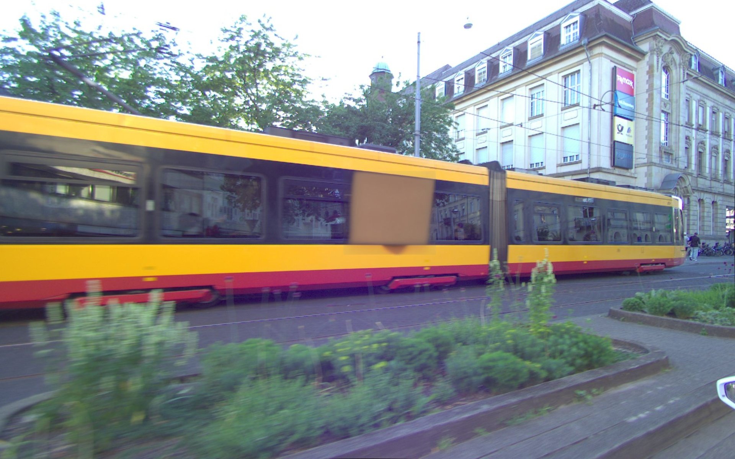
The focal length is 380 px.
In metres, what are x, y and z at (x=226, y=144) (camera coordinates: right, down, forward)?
(-2.66, -1.57, 7.00)

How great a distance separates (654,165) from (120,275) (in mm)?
39780

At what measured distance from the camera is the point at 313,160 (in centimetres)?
783

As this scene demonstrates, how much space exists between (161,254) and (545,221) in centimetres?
1264

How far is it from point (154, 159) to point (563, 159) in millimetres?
34242

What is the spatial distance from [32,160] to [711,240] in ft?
158

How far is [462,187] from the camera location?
990cm

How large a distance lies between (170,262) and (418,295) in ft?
16.8

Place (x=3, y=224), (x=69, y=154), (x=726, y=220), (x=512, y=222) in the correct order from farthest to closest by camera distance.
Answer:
1. (x=726, y=220)
2. (x=512, y=222)
3. (x=69, y=154)
4. (x=3, y=224)

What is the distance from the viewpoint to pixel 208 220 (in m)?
7.20

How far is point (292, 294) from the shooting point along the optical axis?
7.90 meters

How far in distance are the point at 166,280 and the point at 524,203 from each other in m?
9.76

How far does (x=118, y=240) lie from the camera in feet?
20.0

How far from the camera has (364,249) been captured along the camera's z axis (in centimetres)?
847

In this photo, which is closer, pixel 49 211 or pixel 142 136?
pixel 142 136

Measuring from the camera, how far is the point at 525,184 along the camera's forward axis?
1135 cm

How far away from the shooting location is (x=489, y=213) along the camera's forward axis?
10.4 metres

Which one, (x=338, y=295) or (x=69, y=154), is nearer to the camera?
(x=69, y=154)

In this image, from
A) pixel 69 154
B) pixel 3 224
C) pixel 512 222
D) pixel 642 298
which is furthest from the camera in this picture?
pixel 512 222

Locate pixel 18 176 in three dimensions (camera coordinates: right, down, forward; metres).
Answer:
(-5.09, -0.77, 5.45)

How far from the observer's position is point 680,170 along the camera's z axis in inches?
1310

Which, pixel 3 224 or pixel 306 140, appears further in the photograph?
pixel 306 140

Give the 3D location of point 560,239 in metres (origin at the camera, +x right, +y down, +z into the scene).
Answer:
(6.11, 0.22, 12.13)
